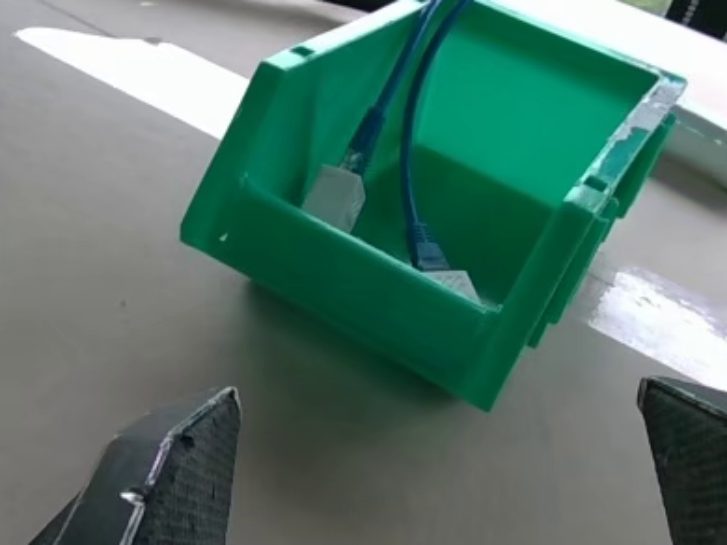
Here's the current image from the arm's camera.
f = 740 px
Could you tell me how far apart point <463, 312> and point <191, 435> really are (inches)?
5.6 in
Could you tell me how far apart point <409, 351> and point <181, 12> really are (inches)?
12.9 in
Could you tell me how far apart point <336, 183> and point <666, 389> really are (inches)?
7.4 in
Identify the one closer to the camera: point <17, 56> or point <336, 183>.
point <336, 183>
